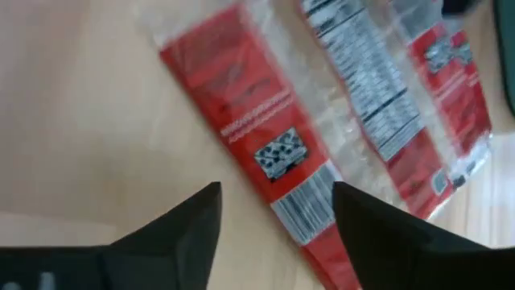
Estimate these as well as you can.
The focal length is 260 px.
Input: left/right + up/down from the gripper's centerline to the barcode near column 302, row 209
Output: 1.5 centimeters right / 2.6 centimeters down
Input: After a 5 centimeters push forward along its pointing axis, is the end effector still shy of the barcode near column 302, row 209?
Output: No
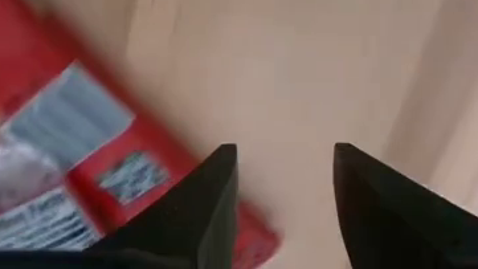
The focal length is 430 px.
Input: After a 8 centimeters push forward along its pointing axis, is the end effector still shy of the barcode near column 72, row 118?
Output: No
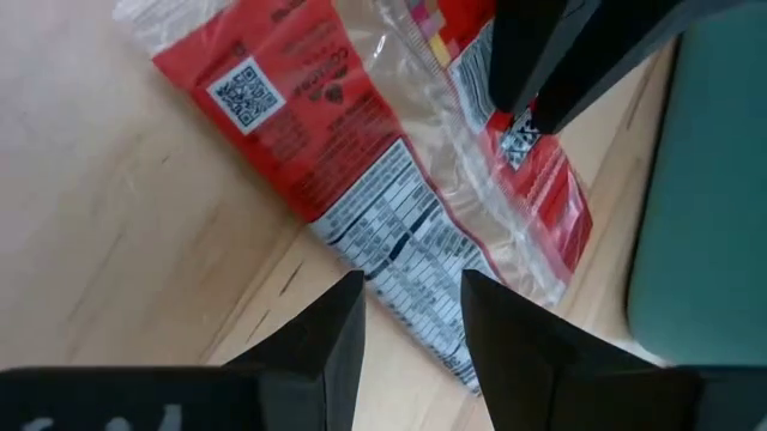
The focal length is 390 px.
Input: After a 2 centimeters push forward along its pointing axis, is the end effector still shy of the barcode near column 470, row 67?
Output: Yes
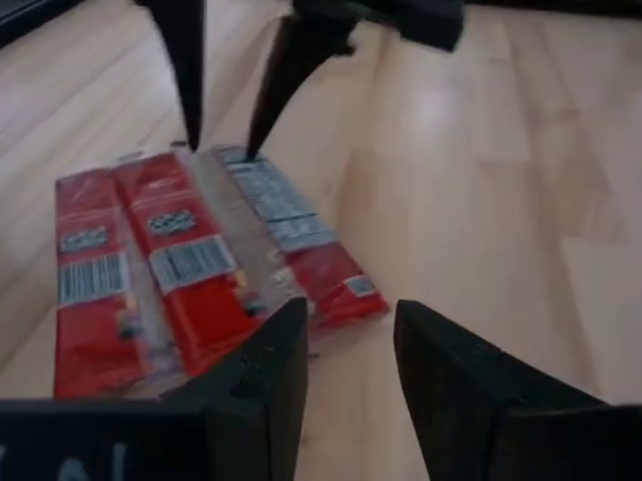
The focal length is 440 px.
Input: After a 21 centimeters push forward along its pointing axis, is the end effector still shy of the popcorn bag near column 197, row 242?
Output: No
